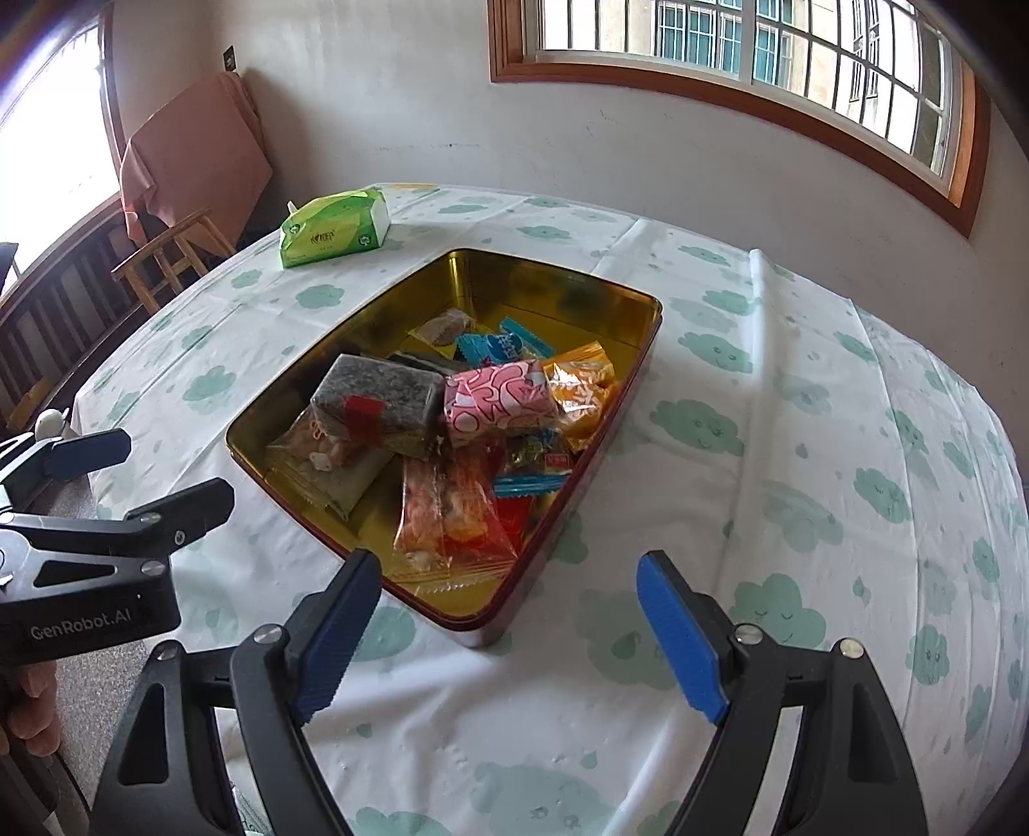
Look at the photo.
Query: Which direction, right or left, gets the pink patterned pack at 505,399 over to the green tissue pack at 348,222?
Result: left
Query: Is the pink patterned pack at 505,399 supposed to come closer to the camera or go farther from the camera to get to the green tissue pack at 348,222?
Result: farther
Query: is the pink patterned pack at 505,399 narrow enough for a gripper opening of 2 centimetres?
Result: Nope
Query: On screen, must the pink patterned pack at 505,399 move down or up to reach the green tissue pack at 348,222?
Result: up
